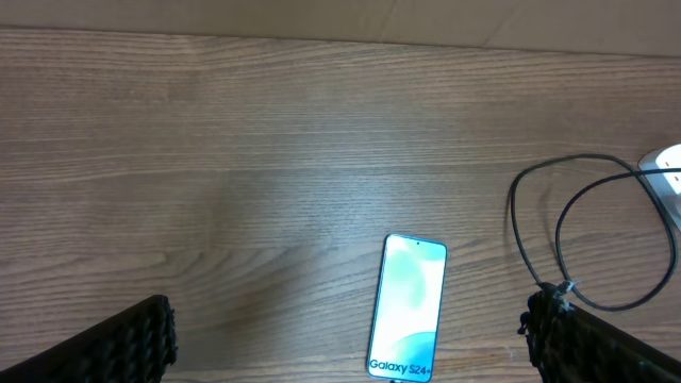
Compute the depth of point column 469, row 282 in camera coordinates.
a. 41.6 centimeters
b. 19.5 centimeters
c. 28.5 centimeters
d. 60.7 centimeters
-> a. 41.6 centimeters
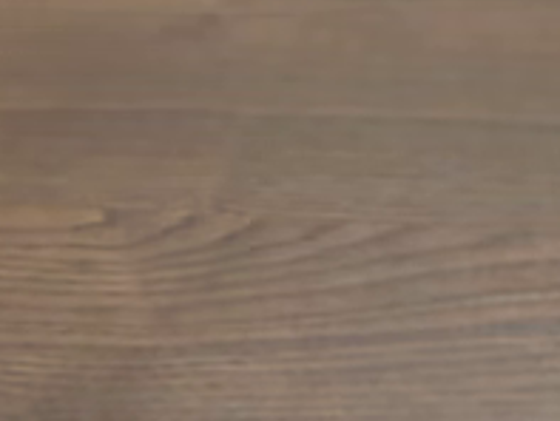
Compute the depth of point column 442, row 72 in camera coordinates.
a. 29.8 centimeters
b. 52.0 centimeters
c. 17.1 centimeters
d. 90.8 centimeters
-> b. 52.0 centimeters
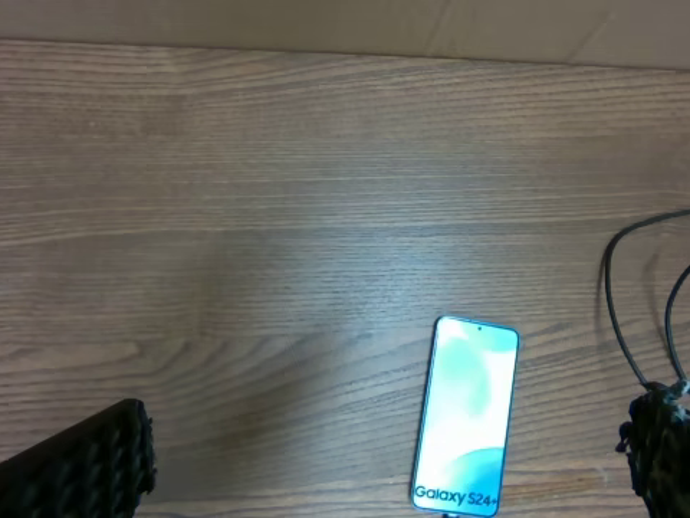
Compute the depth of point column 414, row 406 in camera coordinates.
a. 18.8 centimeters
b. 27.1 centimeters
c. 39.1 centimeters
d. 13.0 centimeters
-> c. 39.1 centimeters
